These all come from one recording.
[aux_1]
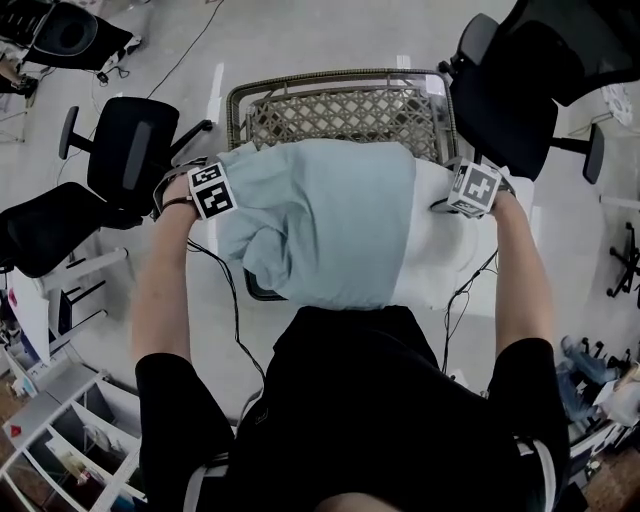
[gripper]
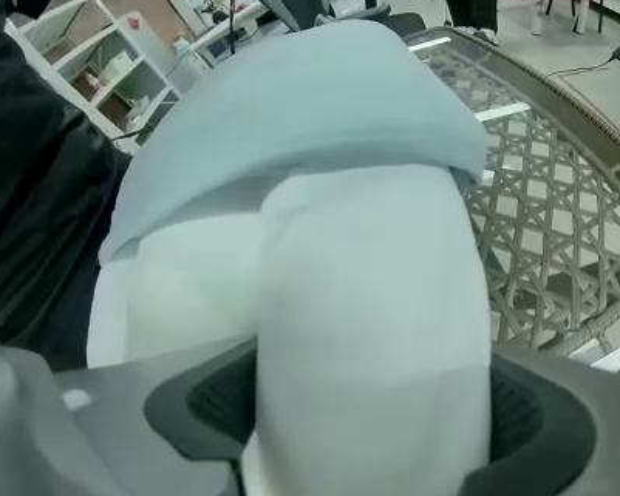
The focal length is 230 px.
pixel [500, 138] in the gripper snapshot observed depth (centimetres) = 20
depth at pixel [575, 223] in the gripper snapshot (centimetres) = 13
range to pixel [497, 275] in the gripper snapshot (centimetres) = 16
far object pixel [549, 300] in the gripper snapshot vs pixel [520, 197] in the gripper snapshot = pixel [520, 197] in the gripper snapshot
